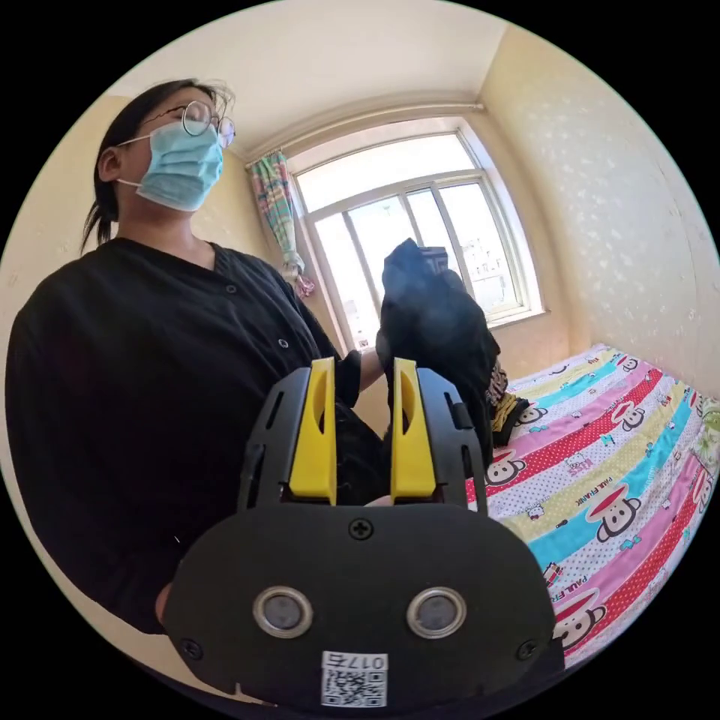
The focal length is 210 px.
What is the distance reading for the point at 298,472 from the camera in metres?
0.063

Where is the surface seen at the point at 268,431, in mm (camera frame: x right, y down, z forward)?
(-36, 25, 75)

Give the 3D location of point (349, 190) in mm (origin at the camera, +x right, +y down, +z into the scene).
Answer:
(-98, -1504, 1420)

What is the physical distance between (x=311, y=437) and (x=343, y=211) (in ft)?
6.323

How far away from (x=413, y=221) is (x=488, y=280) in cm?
76.3

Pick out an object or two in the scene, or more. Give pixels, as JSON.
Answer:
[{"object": "bed", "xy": [600, 495]}, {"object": "window", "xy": [409, 224]}, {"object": "sleeve", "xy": [436, 330]}, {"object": "person", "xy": [150, 360]}]

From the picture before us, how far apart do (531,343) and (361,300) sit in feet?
4.545

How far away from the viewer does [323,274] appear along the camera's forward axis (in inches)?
62.12

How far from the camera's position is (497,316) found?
142.0 centimetres

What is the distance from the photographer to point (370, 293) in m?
1.590

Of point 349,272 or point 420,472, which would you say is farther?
point 349,272

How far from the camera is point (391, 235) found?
1.476 m

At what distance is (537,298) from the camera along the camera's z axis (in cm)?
122.6

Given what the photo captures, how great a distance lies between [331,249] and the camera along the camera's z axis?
5.151 feet

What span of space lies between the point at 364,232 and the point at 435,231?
0.577m

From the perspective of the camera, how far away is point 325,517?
0.151 feet

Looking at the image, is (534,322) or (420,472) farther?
(534,322)
